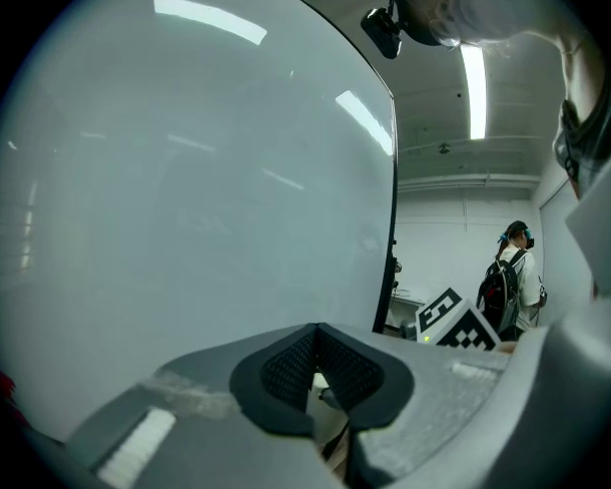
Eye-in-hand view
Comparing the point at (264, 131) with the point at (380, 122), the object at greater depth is the point at (380, 122).
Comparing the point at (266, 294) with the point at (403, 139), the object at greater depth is the point at (403, 139).
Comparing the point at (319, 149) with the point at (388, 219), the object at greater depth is the point at (388, 219).
